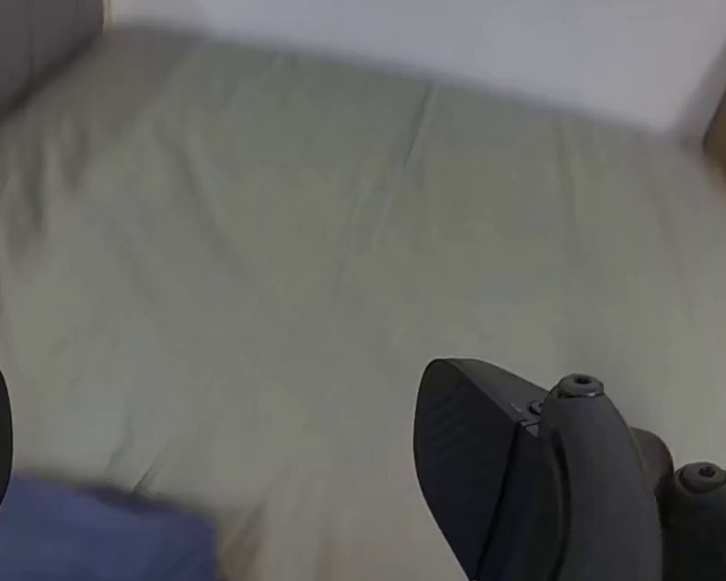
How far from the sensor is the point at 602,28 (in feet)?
3.241

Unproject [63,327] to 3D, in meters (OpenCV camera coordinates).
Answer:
(-0.283, 0.050, 0.453)

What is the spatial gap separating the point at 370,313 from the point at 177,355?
208 millimetres

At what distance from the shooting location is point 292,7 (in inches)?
37.56

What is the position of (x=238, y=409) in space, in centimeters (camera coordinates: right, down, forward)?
(-10.5, 11.0, 46.1)

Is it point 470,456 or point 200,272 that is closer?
point 470,456

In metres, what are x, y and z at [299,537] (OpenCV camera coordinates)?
(-0.038, 0.201, 0.402)

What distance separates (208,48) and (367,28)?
339mm

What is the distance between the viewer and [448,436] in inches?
4.40

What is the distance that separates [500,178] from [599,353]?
33.4 cm

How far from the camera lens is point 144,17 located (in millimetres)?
949

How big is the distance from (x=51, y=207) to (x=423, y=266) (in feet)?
1.509

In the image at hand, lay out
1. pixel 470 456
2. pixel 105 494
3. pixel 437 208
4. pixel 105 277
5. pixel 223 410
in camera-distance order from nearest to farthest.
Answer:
pixel 470 456
pixel 105 494
pixel 223 410
pixel 105 277
pixel 437 208

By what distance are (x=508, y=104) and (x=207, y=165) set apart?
0.666 meters

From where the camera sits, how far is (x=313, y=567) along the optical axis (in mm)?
389

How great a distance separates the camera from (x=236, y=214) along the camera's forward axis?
62.3 cm

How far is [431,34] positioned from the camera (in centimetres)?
100.2

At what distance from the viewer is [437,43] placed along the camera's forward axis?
3.335 ft

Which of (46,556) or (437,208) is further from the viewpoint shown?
(437,208)

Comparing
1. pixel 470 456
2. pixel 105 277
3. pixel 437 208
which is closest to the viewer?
pixel 470 456

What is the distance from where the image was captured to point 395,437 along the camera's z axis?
486mm

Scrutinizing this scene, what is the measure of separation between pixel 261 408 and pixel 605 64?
1046 mm

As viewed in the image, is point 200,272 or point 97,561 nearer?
point 97,561
